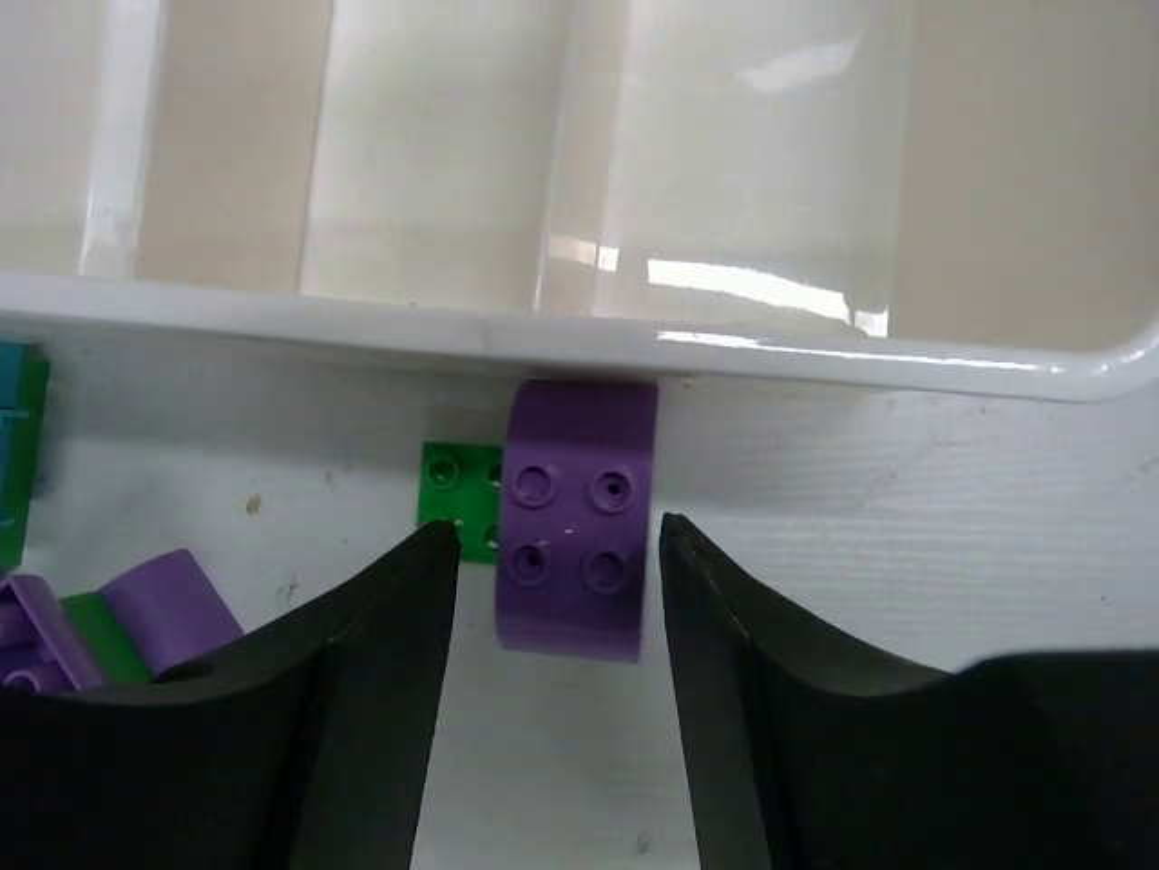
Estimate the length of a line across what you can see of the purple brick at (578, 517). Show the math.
Physical size ≈ 3.0 cm
Edges: (501, 513), (647, 522)
Size in the image = √((647 - 501)² + (522 - 513)²) = 146 px
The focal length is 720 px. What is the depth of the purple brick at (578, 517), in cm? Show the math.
Distance from the camera = focal length × physical size / size in the image = 720 × 3.0 / 146 = 14.8 cm
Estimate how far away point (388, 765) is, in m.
0.10
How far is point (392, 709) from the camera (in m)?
0.10
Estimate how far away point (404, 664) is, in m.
0.11
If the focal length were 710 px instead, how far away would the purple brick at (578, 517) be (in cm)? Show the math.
Distance from the camera = focal length × physical size / size in the image = 710 × 3.0 / 146 = 14.6 cm
